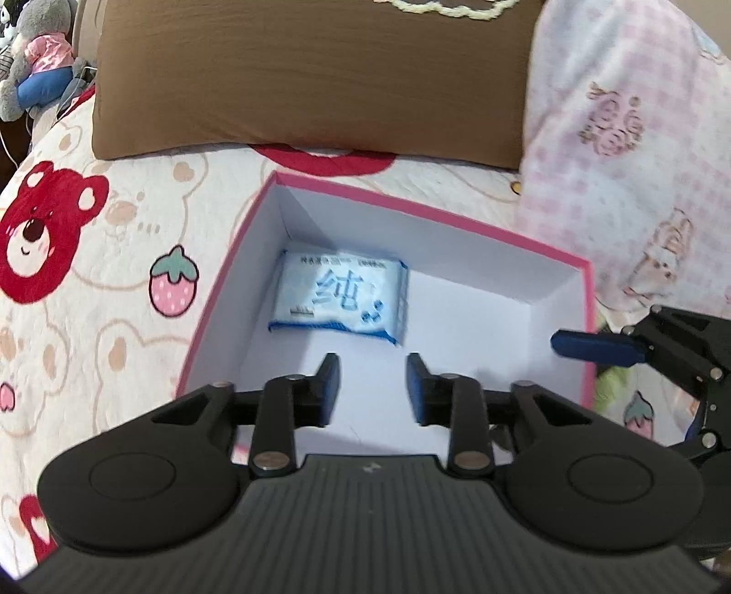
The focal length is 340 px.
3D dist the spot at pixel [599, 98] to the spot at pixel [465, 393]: 30.6 cm.
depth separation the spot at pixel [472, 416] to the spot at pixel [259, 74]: 22.2 cm.
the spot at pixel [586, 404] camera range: 20.7 cm.
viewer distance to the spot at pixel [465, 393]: 9.3 cm.
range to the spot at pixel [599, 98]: 22.9 cm.
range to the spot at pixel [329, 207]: 28.5 cm.
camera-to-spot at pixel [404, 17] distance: 25.3 cm.
